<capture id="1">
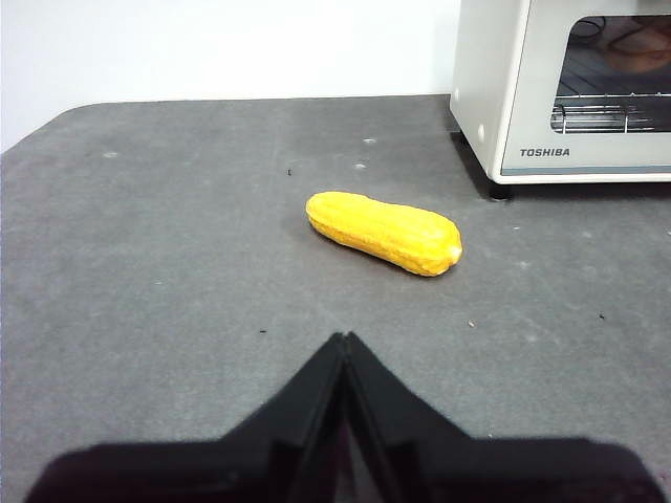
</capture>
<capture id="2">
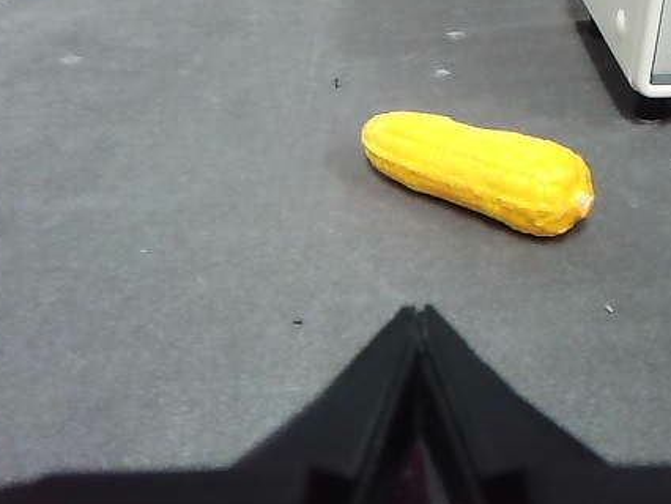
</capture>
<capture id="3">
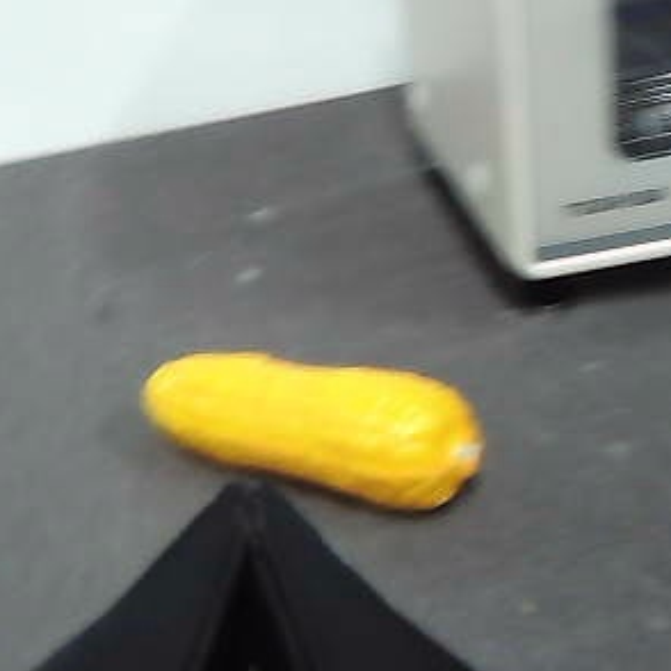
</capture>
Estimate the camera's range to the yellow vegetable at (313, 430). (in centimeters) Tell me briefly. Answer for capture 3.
Approximately 35.2 cm.
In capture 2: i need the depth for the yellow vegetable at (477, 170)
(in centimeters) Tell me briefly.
34.3 cm.
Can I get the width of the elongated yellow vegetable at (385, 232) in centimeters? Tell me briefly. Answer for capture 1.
4.1 cm
